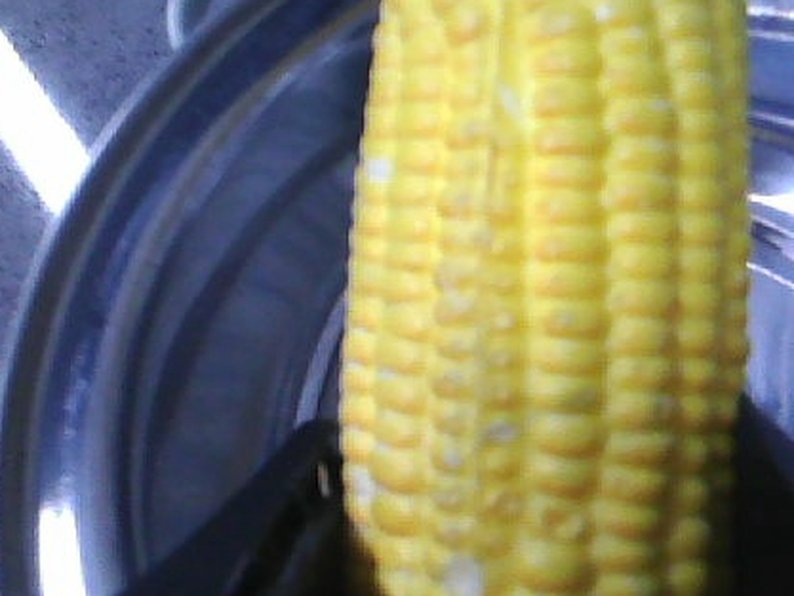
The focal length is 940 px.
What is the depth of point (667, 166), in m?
0.098
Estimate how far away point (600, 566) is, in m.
0.091
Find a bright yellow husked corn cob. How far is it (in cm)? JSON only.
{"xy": [547, 345], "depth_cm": 9.4}
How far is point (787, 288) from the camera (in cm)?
24.5
